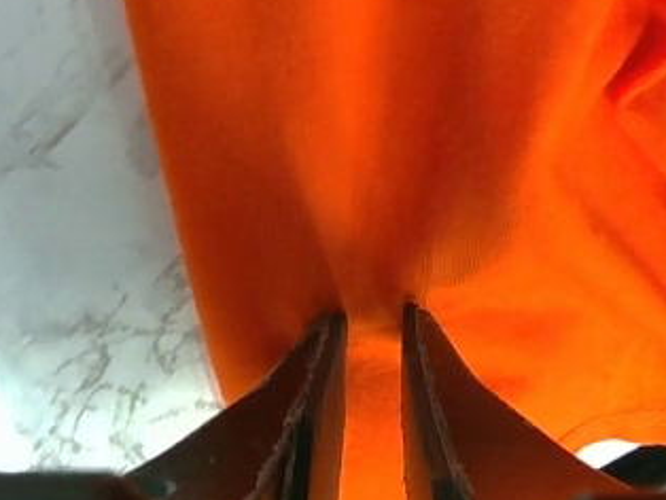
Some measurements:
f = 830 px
What distance is the orange cloth near (x=367, y=414) from the camera at in cm?
Around 15.7 cm
Which has more distance from the camera: the point at (x=437, y=170) or the point at (x=9, y=128)?
The point at (x=437, y=170)
So how far away from us is the point at (x=480, y=458) in this picture in cm?
Around 8.4 cm
Depth estimate for the point at (x=474, y=251), please. I need it in cm.
Around 13.9 cm
Compared to the point at (x=77, y=64), how much farther from the lens is the point at (x=435, y=274) in cm?
Around 4.2 cm
What's the range from the camera to the point at (x=437, y=155) in cm?
Around 12.7 cm
What's the straight distance from the point at (x=474, y=251) over to the orange cloth near (x=367, y=414) in cm?
Around 3.9 cm
How far from the point at (x=437, y=170) is the point at (x=9, y=128) in cm?
Around 6.2 cm
